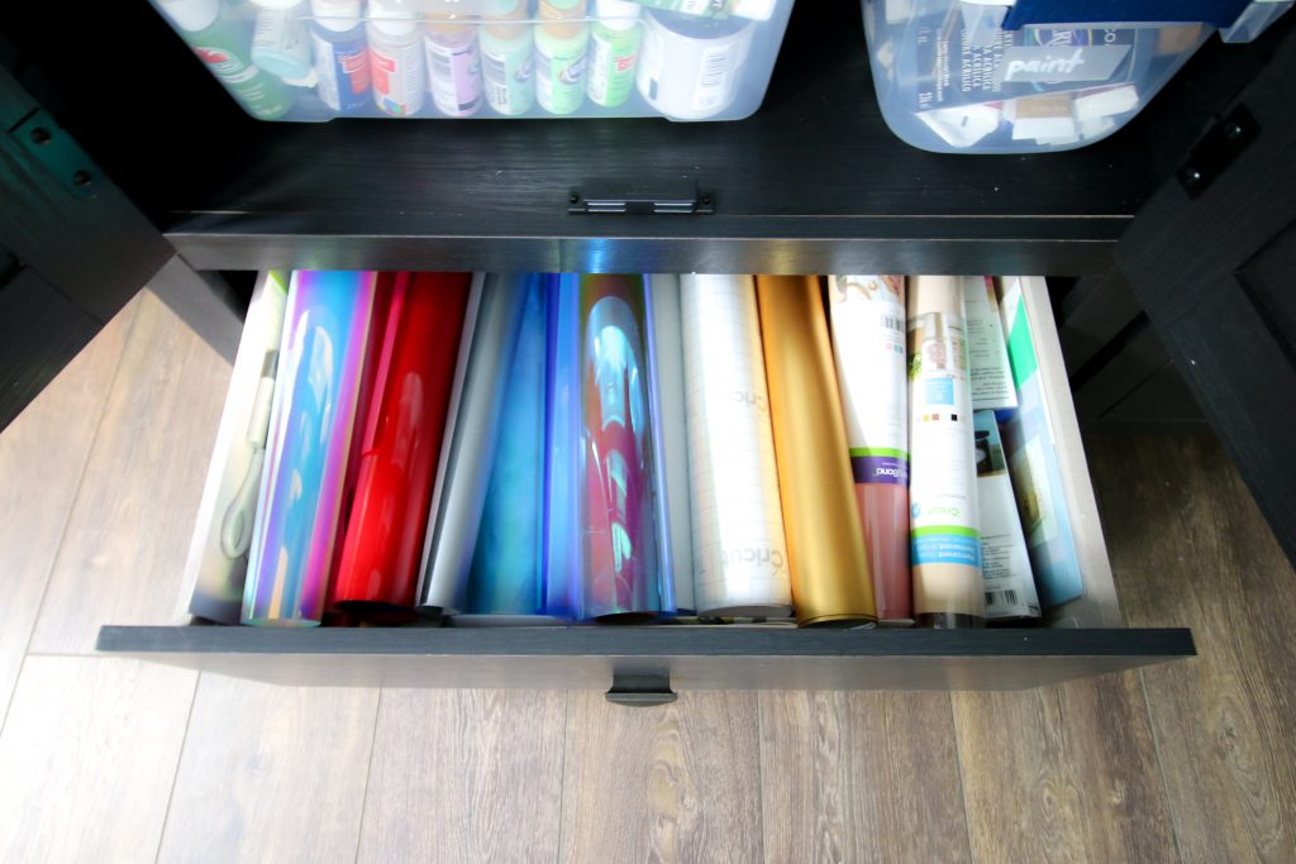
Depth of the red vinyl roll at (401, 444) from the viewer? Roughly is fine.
89 cm
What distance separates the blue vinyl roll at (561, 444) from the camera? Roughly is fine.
90 cm
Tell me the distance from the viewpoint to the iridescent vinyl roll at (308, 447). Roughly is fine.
86 cm
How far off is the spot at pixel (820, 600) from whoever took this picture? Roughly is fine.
83 cm
